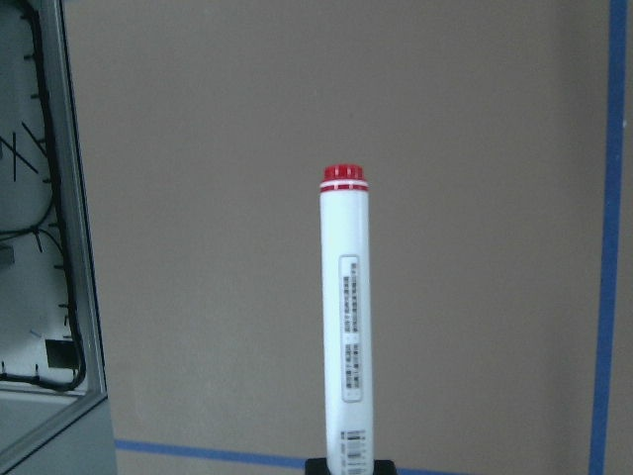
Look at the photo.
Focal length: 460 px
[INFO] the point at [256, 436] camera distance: 388 mm
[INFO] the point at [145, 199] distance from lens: 364 mm
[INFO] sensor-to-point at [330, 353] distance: 129 mm
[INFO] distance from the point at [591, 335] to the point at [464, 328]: 85 mm
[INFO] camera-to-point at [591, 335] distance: 318 mm
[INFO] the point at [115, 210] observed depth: 371 mm
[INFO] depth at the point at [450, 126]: 309 mm
